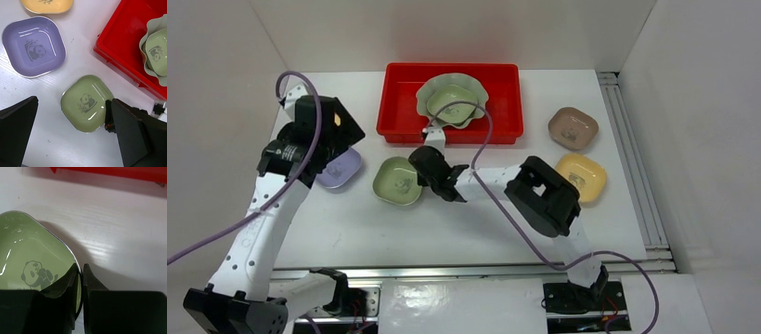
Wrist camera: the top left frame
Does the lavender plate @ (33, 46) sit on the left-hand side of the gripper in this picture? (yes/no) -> yes
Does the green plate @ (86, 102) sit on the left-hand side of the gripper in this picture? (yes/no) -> no
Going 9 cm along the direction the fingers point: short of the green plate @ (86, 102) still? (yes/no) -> yes
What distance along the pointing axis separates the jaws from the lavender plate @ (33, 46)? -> Still 23.4 cm.
